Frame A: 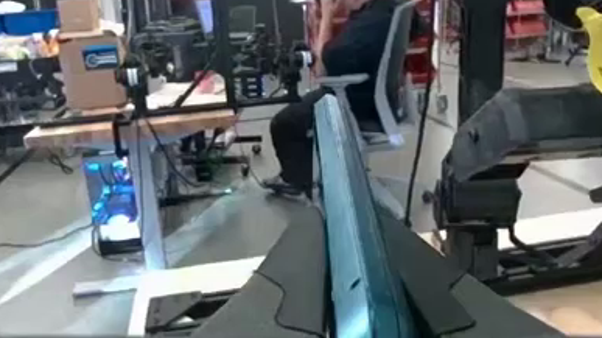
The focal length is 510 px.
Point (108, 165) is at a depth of 8 ft.
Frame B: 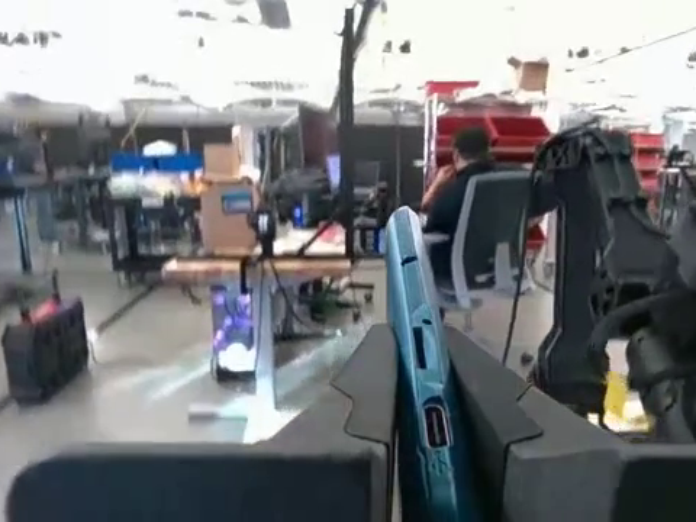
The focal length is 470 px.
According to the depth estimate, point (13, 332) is 7 ft from the camera.
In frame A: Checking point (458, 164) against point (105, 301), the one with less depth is point (458, 164).
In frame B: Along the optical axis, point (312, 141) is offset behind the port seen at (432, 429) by 11 ft.
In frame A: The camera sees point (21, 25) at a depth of 12 ft.
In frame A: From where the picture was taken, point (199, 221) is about 9 ft away.
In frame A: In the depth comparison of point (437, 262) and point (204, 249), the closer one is point (437, 262).
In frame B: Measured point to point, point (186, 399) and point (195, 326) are 3 ft apart.
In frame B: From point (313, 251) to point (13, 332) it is 5 ft.
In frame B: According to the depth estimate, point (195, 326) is 11 ft from the camera.
